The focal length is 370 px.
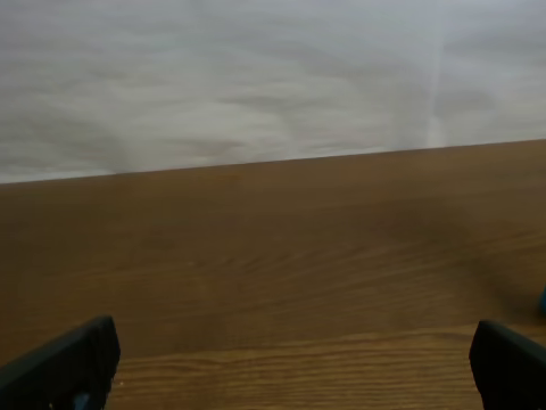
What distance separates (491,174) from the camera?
53.0 centimetres

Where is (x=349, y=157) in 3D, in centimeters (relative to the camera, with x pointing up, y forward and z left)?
(8.1, 62.8, -13.3)

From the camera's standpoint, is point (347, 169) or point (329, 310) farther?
point (347, 169)

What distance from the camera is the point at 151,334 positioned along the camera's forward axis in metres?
0.32

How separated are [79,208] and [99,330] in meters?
0.49

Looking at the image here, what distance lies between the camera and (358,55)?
1.836 feet

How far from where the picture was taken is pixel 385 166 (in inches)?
23.13

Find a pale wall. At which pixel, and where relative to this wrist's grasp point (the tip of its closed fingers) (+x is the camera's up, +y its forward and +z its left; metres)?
[274,79], offset (0.231, 0.477, 0.001)

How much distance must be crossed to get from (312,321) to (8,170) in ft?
1.85

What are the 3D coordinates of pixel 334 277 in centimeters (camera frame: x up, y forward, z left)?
(-7.3, 36.9, -6.3)

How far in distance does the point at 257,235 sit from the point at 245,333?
0.15 meters

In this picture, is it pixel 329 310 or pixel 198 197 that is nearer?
pixel 329 310

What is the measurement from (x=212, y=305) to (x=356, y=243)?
17.5cm

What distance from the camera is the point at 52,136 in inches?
22.98

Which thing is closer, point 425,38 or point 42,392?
point 42,392

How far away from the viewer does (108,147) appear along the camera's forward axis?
23.65 inches

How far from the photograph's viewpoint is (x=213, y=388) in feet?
0.90

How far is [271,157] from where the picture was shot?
25.17 inches
